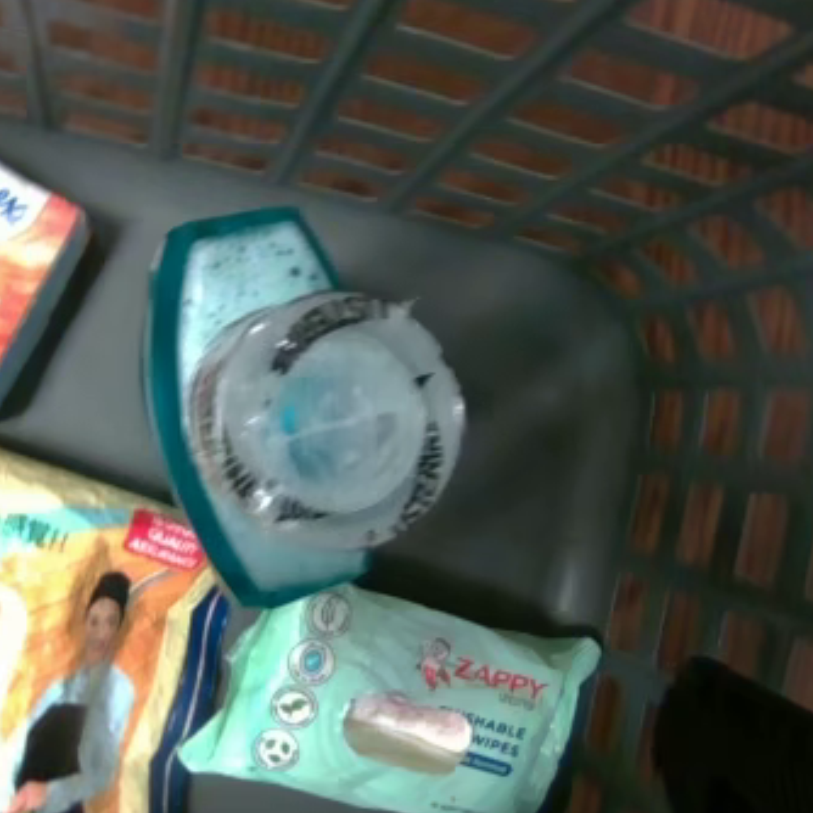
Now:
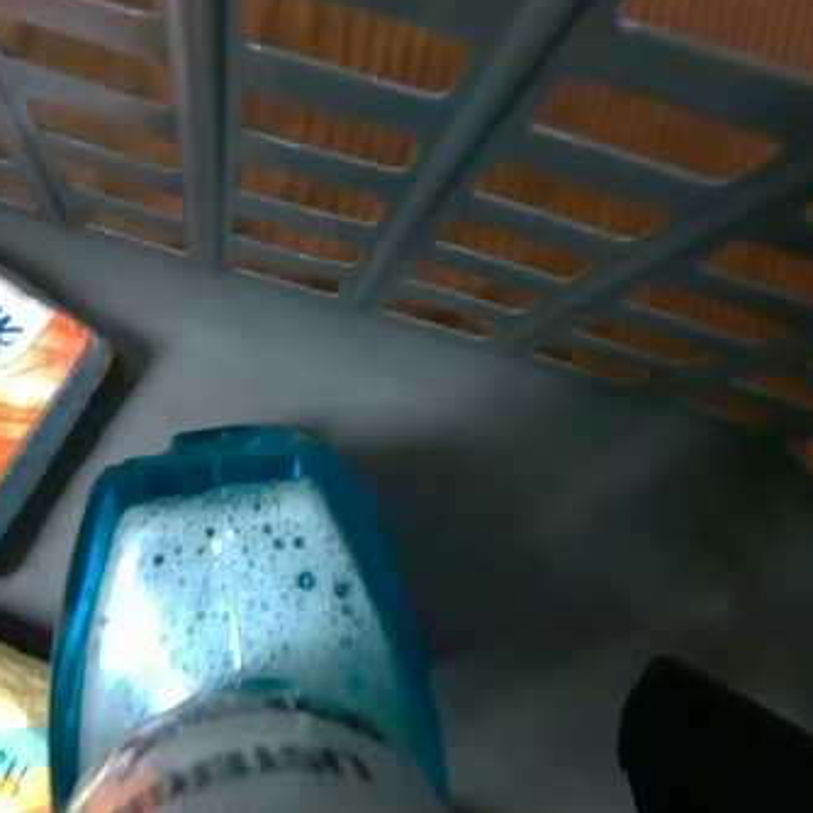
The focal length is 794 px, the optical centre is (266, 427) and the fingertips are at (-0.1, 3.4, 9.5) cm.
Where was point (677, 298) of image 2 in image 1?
[500, 146]
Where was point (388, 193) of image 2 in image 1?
[305, 80]
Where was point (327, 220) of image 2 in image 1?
[260, 105]
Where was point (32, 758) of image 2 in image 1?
[71, 526]
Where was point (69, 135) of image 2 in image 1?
[72, 48]
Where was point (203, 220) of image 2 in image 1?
[166, 113]
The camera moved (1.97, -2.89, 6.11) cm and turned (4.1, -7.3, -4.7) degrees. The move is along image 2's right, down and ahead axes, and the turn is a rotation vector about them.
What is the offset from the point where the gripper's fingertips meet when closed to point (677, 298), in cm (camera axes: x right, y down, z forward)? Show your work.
Same point in image 1: (500, 146)
Lens distortion: small
Corrected for the turn = (500, 146) rotated by (-4.1, 7.3, 4.7) degrees = (629, 221)
Parallax in y = 221 - 298 = -77 px
Pixels from centre = 221 - 427 = -206 px
Depth = (focal length * move down - pixels from centre * move ahead) / parallax = (794 * (-2.89) - (-206) * 6.11) / (-77) = (-2294.66 - (-1258.66)) / (-77) = -1036 / (-77) = 13.5 cm
Right of the camera = (x - centre x) * depth / focal length = (677 - 266) * 13.5 / 794 = 7.0 cm
Down from the camera = (y - centre y) * depth / focal length = (298 - 427) * 13.5 / 794 = -2.2 cm
Offset = (right, down, depth) - fingertips = (7.0, -2.2, 13.5) - (-0.1, 3.4, 9.5) = (7.1, -5.6, 4.0) cm
Would closing now pinch that exact spot? no
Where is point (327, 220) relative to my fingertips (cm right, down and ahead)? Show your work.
Same point in image 1: (260, 105)
Lens distortion: small
Corrected for the turn = (260, 105) rotated by (-4.1, 7.3, 4.7) degrees = (384, 172)
Parallax in x = 384 - 327 = 57 px
Pixels from centre = 384 - 266 = 118 px
Depth = (focal length * move right - pixels from centre * move ahead) / parallax = (794 * 1.97 - 118 * 6.11) / 57 = (1564.18 - 720.98) / 57 = 843.2 / 57 = 14.8 cm
Right of the camera = (x - centre x) * depth / focal length = (327 - 266) * 14.8 / 794 = 1.1 cm
Down from the camera = (y - centre y) * depth / focal length = (220 - 427) * 14.8 / 794 = -3.9 cm
Offset = (right, down, depth) - fingertips = (1.1, -3.9, 14.8) - (-0.1, 3.4, 9.5) = (1.2, -7.3, 5.3) cm
Would closing now pinch that exact spot? no
